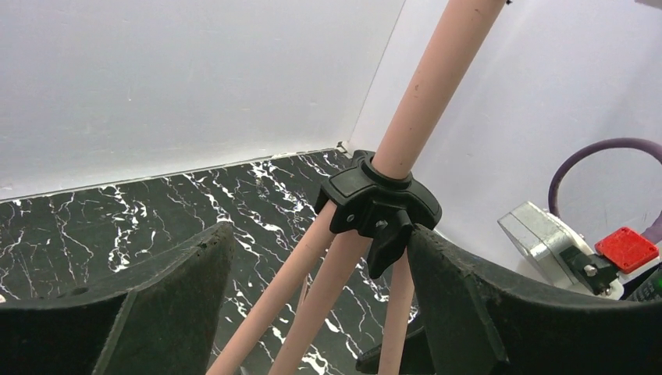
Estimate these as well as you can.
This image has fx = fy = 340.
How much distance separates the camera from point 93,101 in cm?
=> 46.4
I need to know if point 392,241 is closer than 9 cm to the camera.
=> No
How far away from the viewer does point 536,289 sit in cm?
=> 7.8
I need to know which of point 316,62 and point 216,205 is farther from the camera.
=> point 316,62
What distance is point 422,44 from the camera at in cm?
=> 71.8
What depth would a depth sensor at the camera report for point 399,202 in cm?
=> 16.2
